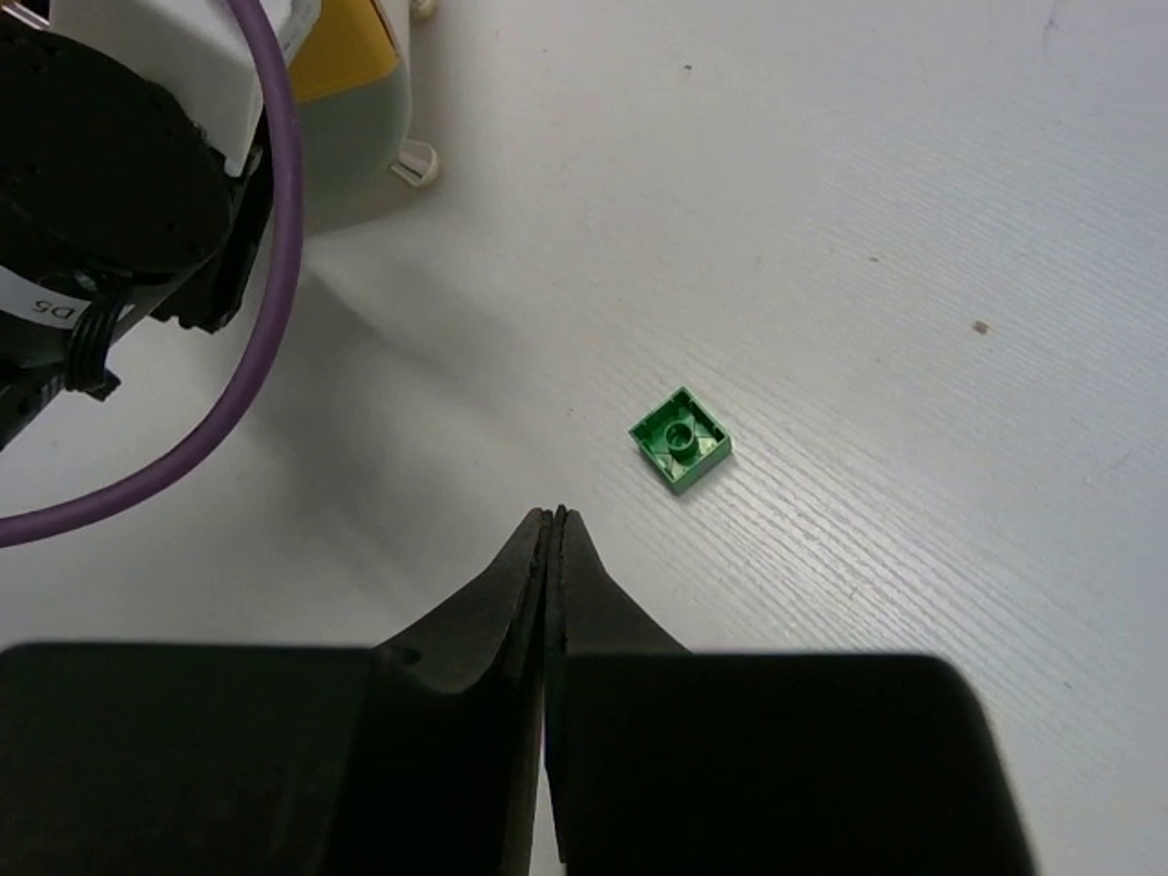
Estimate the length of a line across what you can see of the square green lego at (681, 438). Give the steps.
Actual size ≈ 3.6 cm
Opposite edges: (658, 409), (708, 472)
Size in the image = √((708 - 658)² + (472 - 409)²) = 80 px
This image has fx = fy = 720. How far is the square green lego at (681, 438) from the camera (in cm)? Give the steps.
Depth = focal length · actual size / size in the image = 720 · 3.6 / 80 = 32.4 cm
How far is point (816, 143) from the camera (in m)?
0.35
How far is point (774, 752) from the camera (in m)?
0.03
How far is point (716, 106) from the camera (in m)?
0.38
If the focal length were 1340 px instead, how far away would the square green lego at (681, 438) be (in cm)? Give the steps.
Depth = focal length · actual size / size in the image = 1340 · 3.6 / 80 = 60.3 cm
